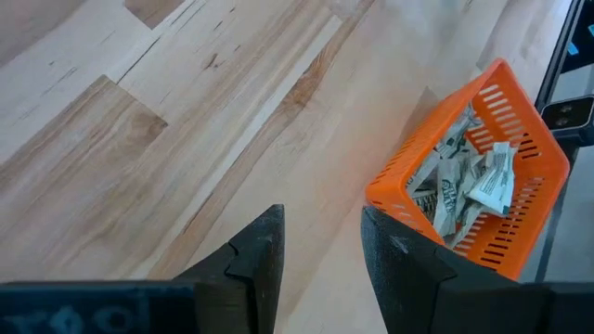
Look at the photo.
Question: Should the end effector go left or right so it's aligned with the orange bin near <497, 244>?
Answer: Right

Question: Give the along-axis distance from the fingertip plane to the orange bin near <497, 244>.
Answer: 4.0 in

